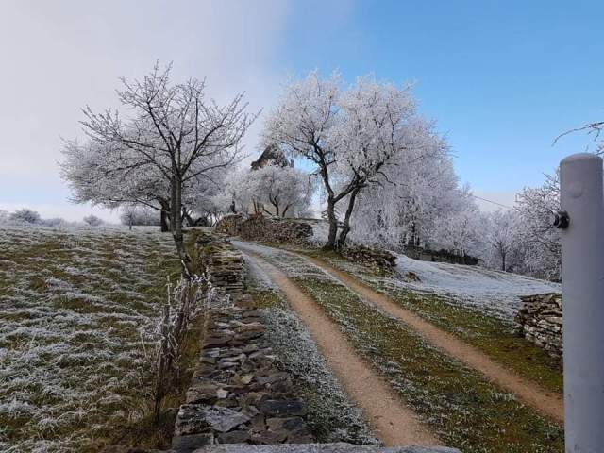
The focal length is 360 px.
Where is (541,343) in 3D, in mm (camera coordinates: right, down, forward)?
(4900, 2387, 7320)

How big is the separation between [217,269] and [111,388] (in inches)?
206

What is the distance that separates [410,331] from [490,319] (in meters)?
2.87

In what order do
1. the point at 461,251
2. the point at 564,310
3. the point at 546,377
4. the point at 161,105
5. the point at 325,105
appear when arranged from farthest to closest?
the point at 461,251 > the point at 325,105 > the point at 161,105 > the point at 546,377 > the point at 564,310

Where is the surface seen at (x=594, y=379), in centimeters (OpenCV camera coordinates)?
(108, 57, 132)

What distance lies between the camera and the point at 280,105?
1931 centimetres

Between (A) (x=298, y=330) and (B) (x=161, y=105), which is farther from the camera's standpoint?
(B) (x=161, y=105)

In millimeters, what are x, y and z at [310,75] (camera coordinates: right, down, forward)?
(470, -7933, 18719)

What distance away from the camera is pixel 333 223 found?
1844 centimetres

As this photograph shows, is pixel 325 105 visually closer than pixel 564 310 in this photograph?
No

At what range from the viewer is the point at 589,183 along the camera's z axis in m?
1.39

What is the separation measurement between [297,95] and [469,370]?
15.7m

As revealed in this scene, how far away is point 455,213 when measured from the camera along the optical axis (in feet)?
94.7

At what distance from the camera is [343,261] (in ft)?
53.8

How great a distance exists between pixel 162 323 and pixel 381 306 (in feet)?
22.8

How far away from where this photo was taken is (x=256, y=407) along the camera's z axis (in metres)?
3.40

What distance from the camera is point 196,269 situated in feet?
41.0

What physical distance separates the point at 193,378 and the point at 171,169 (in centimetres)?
756

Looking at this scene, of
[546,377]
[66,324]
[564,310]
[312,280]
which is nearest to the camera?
[564,310]

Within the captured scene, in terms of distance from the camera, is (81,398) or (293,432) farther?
(81,398)

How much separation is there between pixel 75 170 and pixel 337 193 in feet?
56.6

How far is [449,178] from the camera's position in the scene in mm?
29500

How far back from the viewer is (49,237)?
51.8ft
